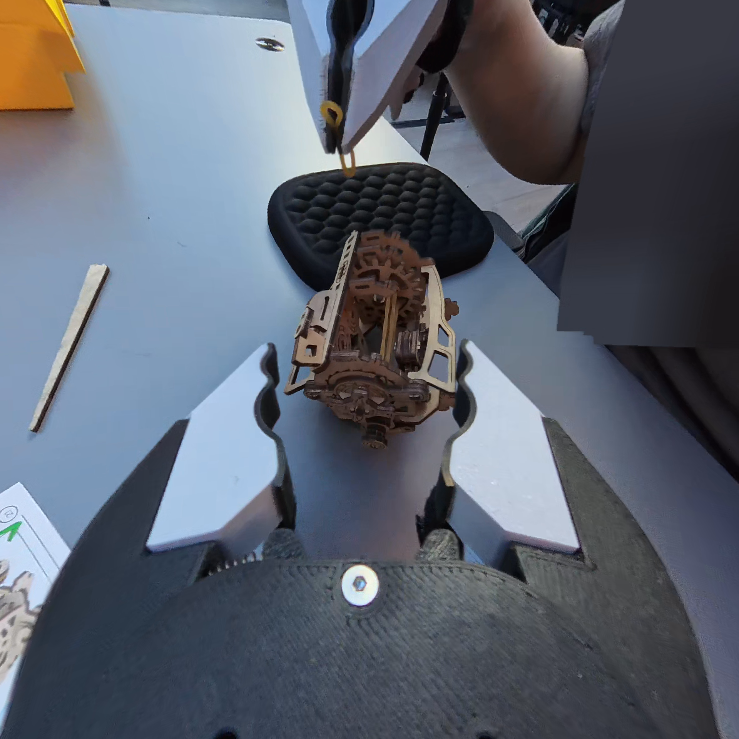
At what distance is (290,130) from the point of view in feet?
1.012

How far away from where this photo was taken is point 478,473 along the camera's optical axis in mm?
73

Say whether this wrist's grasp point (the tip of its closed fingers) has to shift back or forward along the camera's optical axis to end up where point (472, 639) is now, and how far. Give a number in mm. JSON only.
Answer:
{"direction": "back", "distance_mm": 108}

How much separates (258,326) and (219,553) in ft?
0.506

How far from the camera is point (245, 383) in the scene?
10.4cm

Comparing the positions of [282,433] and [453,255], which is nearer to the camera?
[282,433]

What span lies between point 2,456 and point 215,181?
0.738 feet

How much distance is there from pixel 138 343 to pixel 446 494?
0.609 feet

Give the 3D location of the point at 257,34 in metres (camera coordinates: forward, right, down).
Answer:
(0.394, -0.142, -0.425)

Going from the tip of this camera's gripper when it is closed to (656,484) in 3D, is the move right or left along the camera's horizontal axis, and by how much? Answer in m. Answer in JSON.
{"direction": "right", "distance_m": 0.186}

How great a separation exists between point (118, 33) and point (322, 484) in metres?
0.506

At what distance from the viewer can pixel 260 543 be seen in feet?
0.233

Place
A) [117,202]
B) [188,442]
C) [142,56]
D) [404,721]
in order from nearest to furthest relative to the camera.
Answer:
[404,721], [188,442], [117,202], [142,56]

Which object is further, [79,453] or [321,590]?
[79,453]

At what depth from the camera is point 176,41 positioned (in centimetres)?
34.4

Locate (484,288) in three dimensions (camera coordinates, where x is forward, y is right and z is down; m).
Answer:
(0.257, 0.095, -0.067)

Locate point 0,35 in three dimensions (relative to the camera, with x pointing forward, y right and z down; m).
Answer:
(0.207, -0.247, -0.223)

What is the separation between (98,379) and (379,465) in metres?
0.155

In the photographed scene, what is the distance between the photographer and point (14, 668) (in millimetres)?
109

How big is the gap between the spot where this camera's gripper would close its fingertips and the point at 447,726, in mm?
129

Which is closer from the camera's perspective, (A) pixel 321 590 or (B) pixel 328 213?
(A) pixel 321 590

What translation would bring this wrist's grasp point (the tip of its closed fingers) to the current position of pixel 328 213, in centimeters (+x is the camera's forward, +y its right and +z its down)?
(8.2, -3.0, -10.4)

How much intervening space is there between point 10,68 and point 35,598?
34.4cm

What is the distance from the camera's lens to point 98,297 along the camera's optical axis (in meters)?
0.184

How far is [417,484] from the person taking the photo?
0.170 metres

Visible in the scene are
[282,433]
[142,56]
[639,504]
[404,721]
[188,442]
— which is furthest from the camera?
[142,56]

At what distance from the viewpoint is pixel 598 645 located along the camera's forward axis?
46 millimetres
